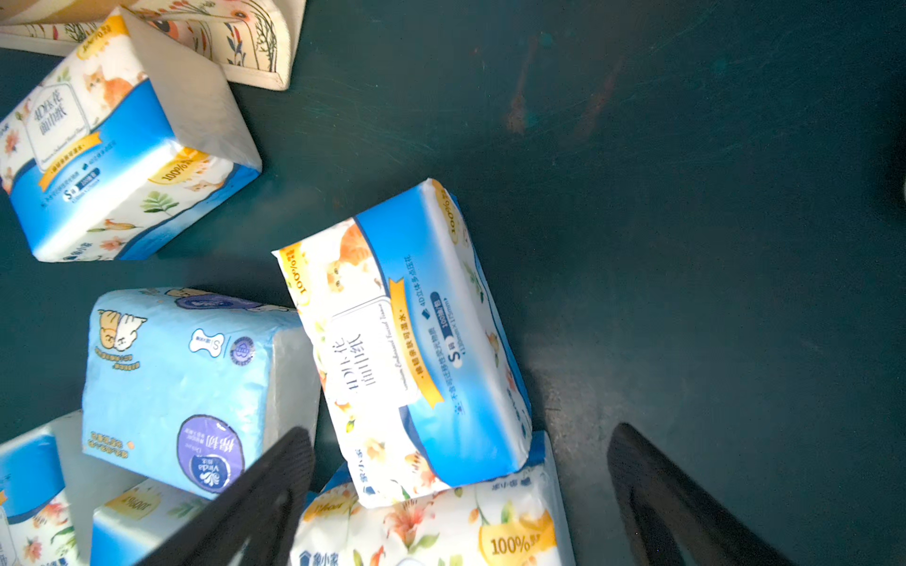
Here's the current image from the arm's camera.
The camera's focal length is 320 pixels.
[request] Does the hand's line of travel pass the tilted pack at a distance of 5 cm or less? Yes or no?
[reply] yes
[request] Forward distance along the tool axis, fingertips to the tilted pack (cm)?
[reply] 5.0 cm
